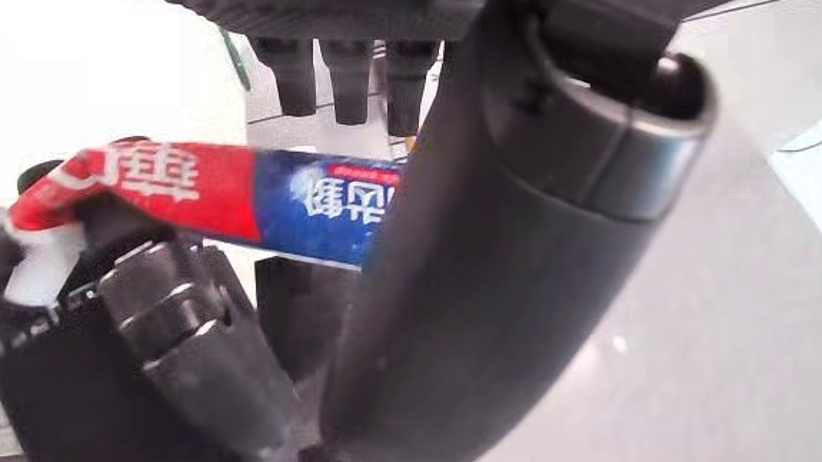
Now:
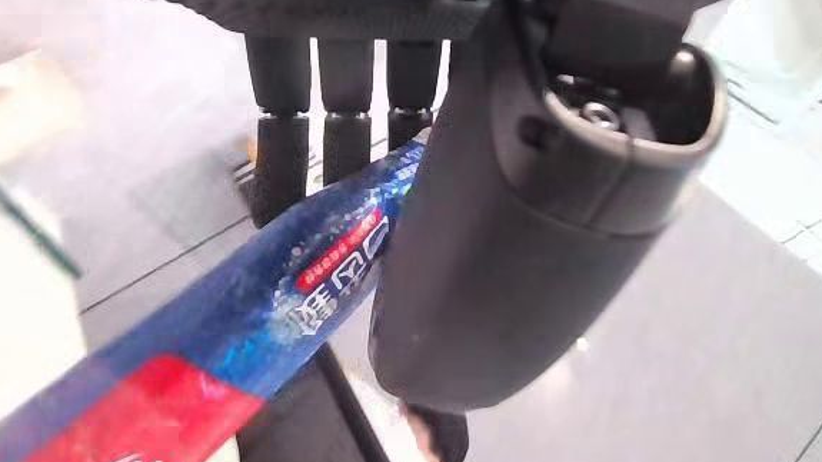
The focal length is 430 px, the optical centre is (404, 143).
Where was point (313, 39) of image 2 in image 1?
on the gripper
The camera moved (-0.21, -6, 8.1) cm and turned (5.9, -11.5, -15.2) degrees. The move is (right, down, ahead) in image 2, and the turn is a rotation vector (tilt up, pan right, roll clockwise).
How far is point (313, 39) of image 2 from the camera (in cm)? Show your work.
In image 1: it moves with the camera, so can't triangulate
Depth by eye ≈ 5.7 cm
